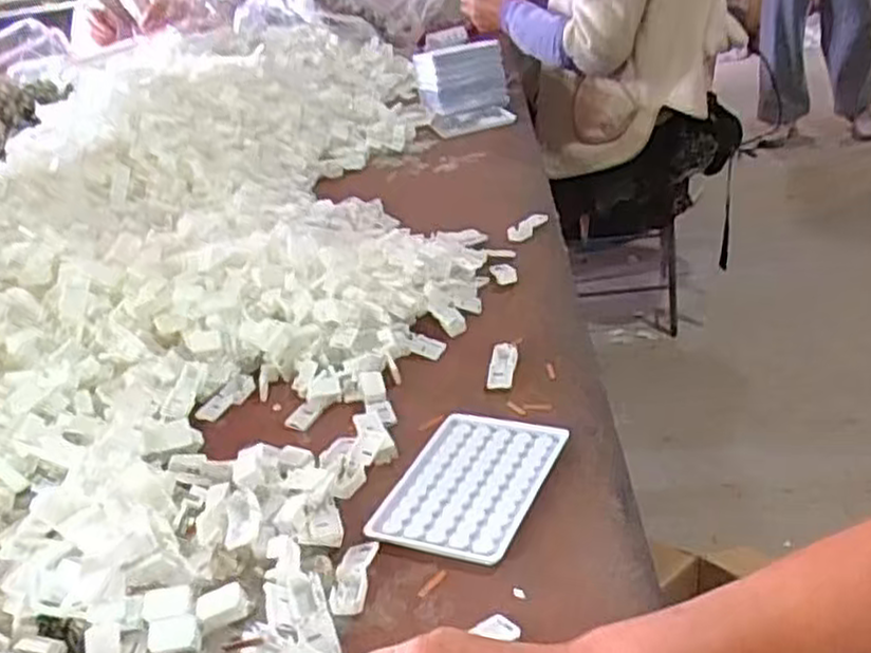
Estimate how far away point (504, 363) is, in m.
0.66
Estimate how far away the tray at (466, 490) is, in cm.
54.0
